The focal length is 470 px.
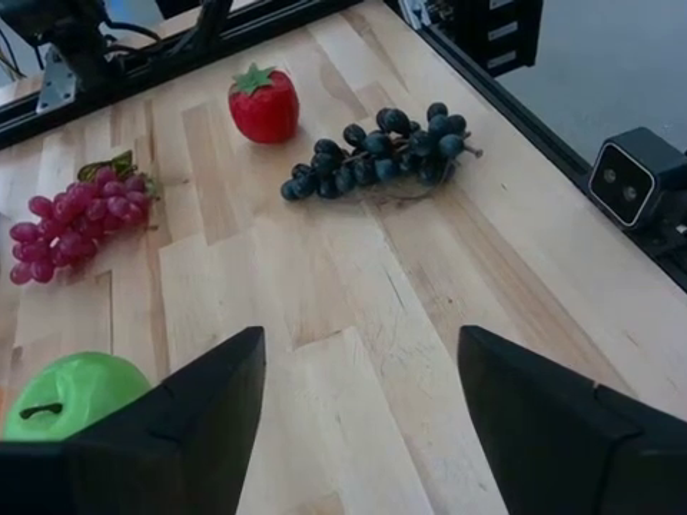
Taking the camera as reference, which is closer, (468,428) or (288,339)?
(468,428)

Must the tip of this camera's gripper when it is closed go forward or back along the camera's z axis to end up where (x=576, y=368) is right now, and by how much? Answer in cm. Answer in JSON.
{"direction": "forward", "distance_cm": 15.6}

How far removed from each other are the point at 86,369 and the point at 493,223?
11.00 inches

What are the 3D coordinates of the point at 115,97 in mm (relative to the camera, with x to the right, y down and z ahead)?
(-285, -199, 563)

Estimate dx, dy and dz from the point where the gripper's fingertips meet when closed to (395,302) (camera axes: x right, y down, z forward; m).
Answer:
(0.030, 0.010, 0.205)

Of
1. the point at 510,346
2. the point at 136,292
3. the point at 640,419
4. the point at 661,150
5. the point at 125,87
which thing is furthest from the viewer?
the point at 125,87

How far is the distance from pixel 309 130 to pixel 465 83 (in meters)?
0.154

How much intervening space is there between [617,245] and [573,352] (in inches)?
3.36

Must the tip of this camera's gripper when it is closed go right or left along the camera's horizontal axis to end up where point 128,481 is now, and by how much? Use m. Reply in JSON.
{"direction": "left", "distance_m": 0.026}

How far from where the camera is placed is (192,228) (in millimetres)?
401

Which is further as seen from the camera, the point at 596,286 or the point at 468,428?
the point at 596,286

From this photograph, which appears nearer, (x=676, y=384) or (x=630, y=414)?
(x=630, y=414)

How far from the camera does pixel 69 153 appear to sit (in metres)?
0.516

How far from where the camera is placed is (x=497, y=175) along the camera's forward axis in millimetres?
365

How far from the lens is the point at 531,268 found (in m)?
0.310

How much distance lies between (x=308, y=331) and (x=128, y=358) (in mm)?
137

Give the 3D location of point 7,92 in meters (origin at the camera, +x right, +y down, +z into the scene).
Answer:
(-0.468, -0.231, 0.620)

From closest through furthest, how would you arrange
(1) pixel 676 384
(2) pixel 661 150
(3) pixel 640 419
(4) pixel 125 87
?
(3) pixel 640 419 → (1) pixel 676 384 → (2) pixel 661 150 → (4) pixel 125 87

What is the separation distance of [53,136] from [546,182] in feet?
1.795

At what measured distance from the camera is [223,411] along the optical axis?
0.241ft

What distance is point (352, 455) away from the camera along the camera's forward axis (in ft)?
0.854

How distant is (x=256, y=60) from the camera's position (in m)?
0.552

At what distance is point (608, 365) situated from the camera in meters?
0.263

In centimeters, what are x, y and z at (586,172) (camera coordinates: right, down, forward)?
(17.7, -6.2, 34.7)

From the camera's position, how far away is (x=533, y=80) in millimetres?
1812

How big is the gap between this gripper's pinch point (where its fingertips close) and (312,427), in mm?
185

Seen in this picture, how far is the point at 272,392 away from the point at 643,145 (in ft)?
0.892
